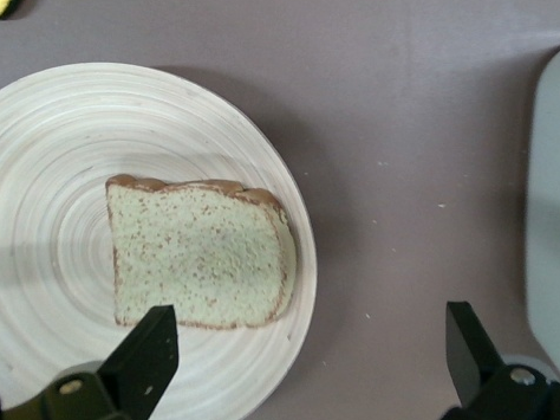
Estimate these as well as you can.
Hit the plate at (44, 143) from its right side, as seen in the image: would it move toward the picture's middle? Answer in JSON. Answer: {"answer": "no"}
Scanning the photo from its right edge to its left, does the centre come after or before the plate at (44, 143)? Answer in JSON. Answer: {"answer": "before"}
